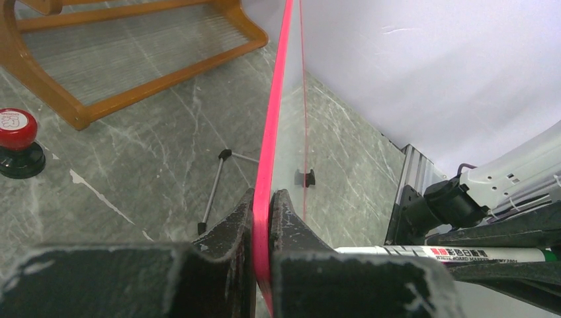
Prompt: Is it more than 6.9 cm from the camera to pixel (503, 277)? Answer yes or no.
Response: Yes.

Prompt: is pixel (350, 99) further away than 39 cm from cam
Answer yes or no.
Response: Yes.

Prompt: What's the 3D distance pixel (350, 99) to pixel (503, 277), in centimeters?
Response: 73.1

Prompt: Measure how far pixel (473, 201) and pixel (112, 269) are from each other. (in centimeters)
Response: 56.8

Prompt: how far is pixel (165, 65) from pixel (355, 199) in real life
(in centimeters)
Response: 44.0

